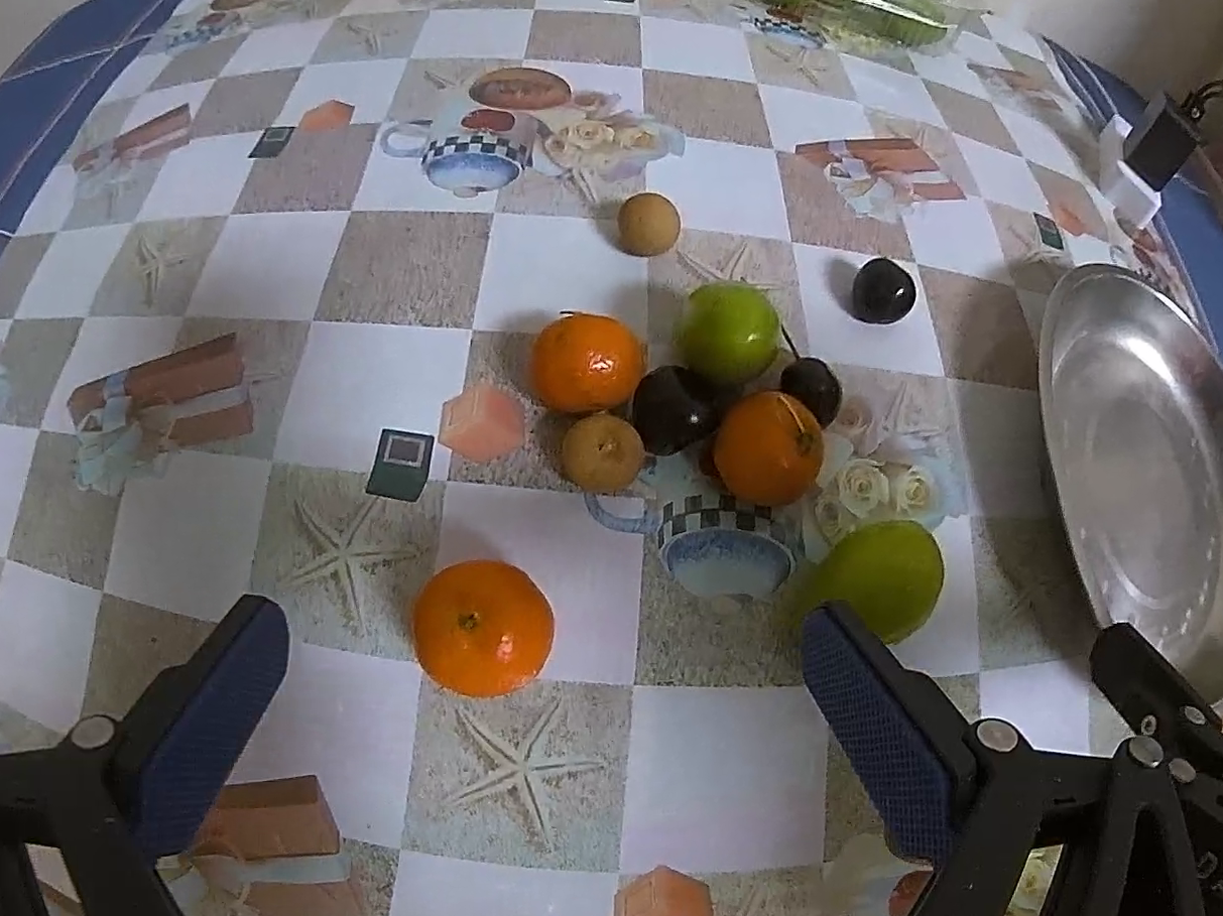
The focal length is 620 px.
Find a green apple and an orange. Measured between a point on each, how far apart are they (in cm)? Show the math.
Green apple: at (727, 335), depth: about 18.2 cm
Orange: at (480, 622), depth: about 16.0 cm
Gap across the image: about 10.9 cm
Depth gap = 18.2 - 16.0 = 2.2 cm
Distance = sqrt(gap across the image^2 + depth gap^2) = sqrt(10.9^2 + 2.2^2) = 11.1 cm
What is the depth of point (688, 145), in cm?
28.1
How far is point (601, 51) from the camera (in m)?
0.316
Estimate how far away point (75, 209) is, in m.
0.282
